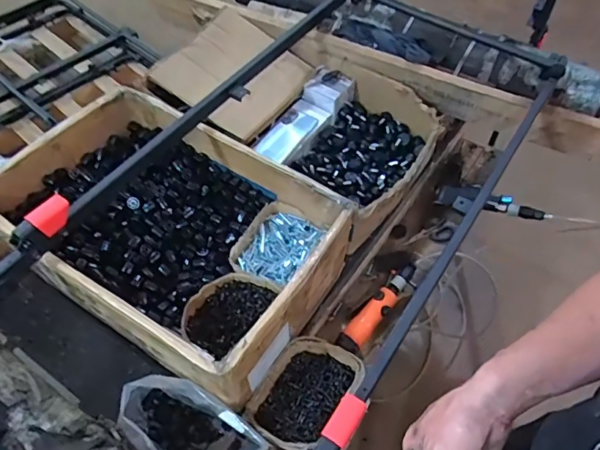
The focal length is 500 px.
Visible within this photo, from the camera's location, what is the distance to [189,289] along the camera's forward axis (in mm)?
855

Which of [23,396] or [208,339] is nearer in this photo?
[23,396]

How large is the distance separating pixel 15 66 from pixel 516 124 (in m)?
2.25

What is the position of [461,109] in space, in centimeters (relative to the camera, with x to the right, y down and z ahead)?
(35.2, -25.1, 106.7)

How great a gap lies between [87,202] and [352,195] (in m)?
0.49

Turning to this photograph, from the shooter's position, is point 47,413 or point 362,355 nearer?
point 47,413

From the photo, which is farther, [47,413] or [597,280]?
[47,413]

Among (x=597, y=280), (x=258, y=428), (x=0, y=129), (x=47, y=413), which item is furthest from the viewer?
(x=0, y=129)

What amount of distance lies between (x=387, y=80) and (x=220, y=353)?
0.67 metres

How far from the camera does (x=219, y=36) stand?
3.769 ft

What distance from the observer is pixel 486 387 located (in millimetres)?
484

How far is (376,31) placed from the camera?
1.13 metres

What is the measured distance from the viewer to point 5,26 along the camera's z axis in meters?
2.41

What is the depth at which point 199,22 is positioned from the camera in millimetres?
1248

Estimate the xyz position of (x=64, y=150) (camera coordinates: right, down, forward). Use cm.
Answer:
(-42.9, -13.6, 91.8)

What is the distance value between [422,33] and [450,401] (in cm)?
86.2

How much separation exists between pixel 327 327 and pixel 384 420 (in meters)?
0.66

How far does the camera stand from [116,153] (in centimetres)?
98.2

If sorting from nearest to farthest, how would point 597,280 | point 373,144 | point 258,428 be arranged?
point 597,280 < point 258,428 < point 373,144

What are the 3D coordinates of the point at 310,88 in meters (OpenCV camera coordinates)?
(0.023, -0.302, 1.097)

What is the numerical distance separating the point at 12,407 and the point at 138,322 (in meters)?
0.17

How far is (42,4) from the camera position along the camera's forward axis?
247.1cm

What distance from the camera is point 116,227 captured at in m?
0.90
